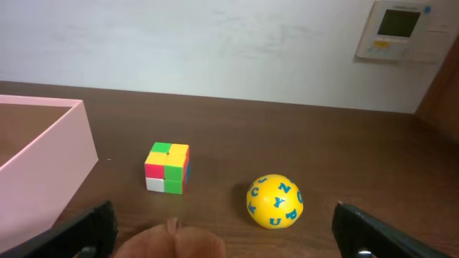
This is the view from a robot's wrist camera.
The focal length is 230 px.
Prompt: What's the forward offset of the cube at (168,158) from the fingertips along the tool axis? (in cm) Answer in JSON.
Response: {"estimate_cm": 19.0}

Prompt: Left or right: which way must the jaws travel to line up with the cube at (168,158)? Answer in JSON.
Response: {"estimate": "left"}

